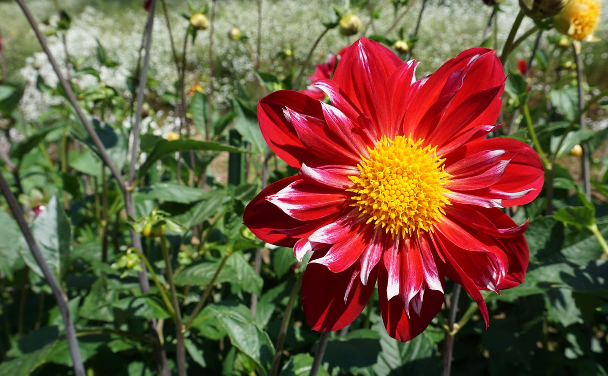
the yellow disc floret at pixel (401, 187) physical width:
1.5 inches
spatial distance the green leaf at pixel (182, 146) to the yellow disc floret at pixel (401, 187):
4.3 inches
the yellow disc floret at pixel (401, 187) camera range:
7.6 inches
the red petal curled edge at pixel (512, 176)/the green leaf at pixel (182, 146) closer to camera:
The red petal curled edge
farthest of the red dahlia flower at pixel (398, 186) and the pointed green leaf at pixel (51, 240):
The pointed green leaf
